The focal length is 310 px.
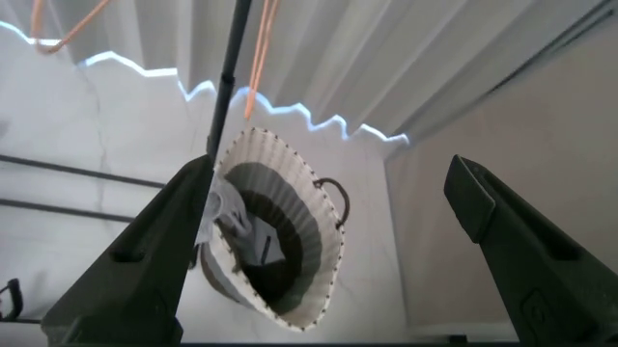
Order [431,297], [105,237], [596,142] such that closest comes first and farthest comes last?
[596,142]
[105,237]
[431,297]

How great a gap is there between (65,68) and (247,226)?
106.2 centimetres

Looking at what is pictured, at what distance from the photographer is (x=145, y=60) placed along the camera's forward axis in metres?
1.259

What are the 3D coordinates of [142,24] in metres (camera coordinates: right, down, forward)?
(-0.597, -0.540, 1.115)

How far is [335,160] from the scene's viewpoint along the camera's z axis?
148.9cm

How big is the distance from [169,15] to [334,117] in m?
0.819

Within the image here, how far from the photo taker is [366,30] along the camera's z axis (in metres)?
1.076

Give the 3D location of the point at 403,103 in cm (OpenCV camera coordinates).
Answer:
(43.5, -31.9, 141.8)

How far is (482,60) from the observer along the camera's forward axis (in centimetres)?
118.8

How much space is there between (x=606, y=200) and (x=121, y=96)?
1.620 m

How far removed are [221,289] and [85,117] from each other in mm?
820

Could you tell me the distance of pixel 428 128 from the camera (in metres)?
1.536

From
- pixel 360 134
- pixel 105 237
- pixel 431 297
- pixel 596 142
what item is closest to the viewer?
pixel 596 142

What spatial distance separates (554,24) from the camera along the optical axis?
3.414 feet

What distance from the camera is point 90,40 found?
1180 millimetres

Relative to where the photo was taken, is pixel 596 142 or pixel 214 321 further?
pixel 214 321

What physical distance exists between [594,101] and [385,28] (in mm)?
644

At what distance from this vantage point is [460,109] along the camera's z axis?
4.524 feet

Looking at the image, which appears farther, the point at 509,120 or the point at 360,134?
the point at 360,134

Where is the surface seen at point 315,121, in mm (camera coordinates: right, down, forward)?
(37, -250, 1509)

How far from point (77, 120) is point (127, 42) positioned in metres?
0.357

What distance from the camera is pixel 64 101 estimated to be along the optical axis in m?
1.145

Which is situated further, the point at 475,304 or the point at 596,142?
the point at 475,304
